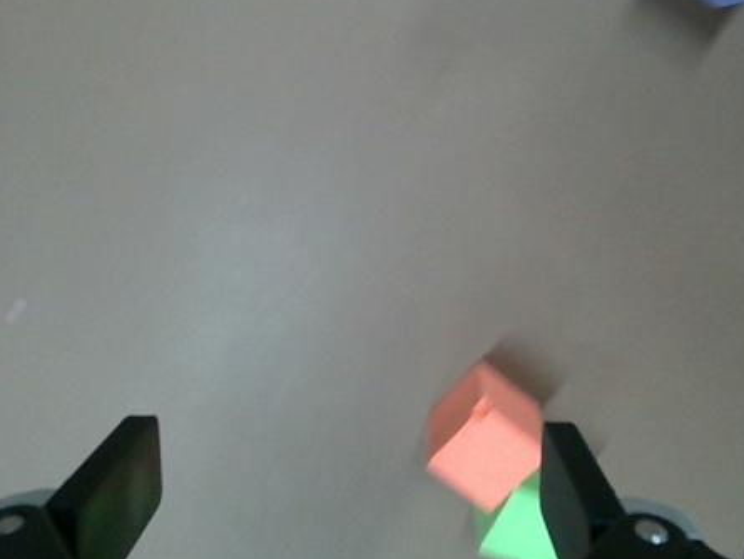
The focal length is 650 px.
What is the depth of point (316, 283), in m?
0.477
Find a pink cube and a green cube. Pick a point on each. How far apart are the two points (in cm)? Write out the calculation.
Pink cube: at (485, 429), depth: about 43.2 cm
Green cube: at (512, 534), depth: about 46.1 cm
Offset in the image plane: about 8.9 cm
Depth offset = 46.1 - 43.2 = 2.9 cm
Distance = sqrt(offset in the image plane^2 + depth offset^2) = sqrt(8.9^2 + 2.9^2) = 9.4 cm
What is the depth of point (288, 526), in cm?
53.1
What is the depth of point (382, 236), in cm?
46.6
